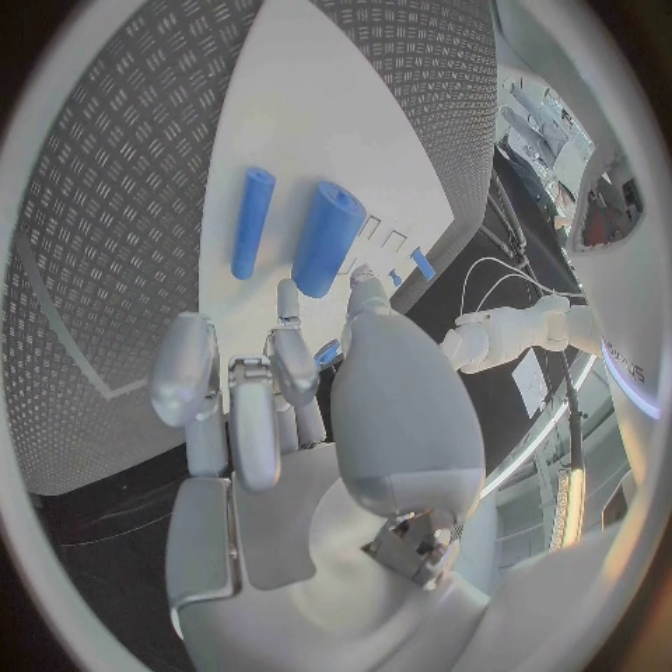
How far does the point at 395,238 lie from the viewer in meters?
0.172

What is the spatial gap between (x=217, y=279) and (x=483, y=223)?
36.45 inches

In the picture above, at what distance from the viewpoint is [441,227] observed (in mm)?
286

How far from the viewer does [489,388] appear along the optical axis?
84.2 centimetres

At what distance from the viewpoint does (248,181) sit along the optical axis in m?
0.069

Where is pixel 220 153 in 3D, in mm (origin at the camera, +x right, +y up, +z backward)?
(-48, 65, -60)

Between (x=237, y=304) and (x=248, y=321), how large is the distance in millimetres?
26

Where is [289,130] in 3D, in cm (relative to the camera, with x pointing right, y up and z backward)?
(-2.0, 7.9, -7.0)

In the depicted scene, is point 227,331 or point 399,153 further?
point 227,331

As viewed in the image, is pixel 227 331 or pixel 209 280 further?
pixel 227 331

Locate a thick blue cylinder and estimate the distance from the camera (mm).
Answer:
(331, 238), 105 mm

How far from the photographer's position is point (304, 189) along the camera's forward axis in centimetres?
10.0

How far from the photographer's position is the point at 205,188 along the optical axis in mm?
70

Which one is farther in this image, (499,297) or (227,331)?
(499,297)

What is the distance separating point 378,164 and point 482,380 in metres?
1.161

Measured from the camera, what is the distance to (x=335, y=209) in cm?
9.4

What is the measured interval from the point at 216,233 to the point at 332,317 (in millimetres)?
200

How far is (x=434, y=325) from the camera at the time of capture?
0.769m

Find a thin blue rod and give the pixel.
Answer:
(252, 223)
